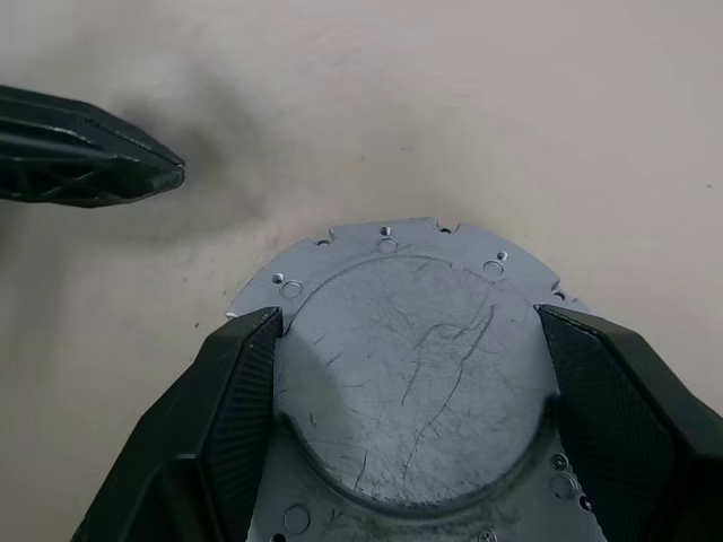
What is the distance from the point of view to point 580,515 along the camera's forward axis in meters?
0.078

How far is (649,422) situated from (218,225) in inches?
5.61

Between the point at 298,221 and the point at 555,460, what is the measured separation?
11.3 cm

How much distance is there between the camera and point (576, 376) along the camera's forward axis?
0.081 m

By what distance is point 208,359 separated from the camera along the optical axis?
0.074 m

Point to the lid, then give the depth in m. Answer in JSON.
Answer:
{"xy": [411, 373], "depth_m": 0.090}

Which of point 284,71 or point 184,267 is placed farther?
point 284,71

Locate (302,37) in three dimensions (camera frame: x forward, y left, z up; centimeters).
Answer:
(22.4, 2.8, 11.9)

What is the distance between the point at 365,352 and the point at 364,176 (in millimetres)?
97

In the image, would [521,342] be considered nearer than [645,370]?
No

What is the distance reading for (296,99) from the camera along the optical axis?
0.653 feet

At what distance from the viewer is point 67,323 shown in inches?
5.70

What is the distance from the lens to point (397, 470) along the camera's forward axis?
80mm

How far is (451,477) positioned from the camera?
3.12 inches

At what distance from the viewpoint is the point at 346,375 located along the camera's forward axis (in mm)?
90

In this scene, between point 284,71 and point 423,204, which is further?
point 284,71

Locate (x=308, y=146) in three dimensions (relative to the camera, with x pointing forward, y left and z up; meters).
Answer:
(0.183, 0.020, 0.052)

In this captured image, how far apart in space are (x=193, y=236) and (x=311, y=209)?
0.044 m
